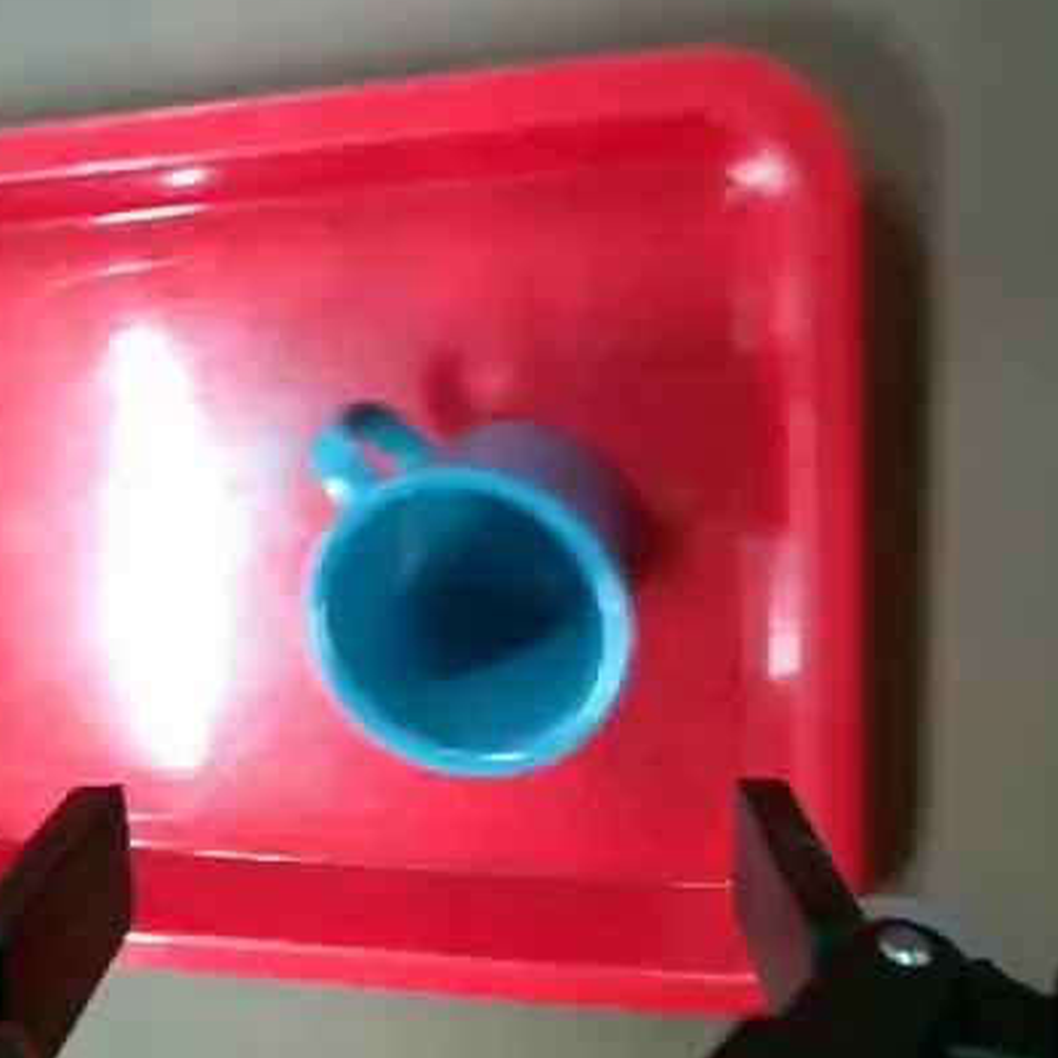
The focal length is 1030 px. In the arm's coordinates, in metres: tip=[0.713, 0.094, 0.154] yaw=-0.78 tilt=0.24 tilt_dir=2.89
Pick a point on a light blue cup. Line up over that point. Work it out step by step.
Light blue cup: pixel (469, 620)
Spot straight below the gripper: (573, 500)
Gap right in the picture ≈ -0.028 m
Gap up in the picture ≈ -0.033 m
Picture right, in the arm's axes = (cos(yaw), sin(yaw)) = (cos(-0.78), sin(-0.78)) = (0.711, -0.703)
Picture up, in the arm's axes = (-sin(yaw), cos(yaw)) = (0.703, 0.711)
Move = gap right × picture right + gap up × picture up = -0.028 × (0.711, -0.703) + (-0.033) × (0.703, 0.711) = (-0.043, -0.004) m
Goal = tip + move = (0.713, 0.094) + (-0.043, -0.004) = (0.670, 0.090) m
Distance to move = √((-0.043)² + (-0.004)²) = 0.043 m
Already lined up (within 0.02 m)? 0.043 ≥ 0.02, so no
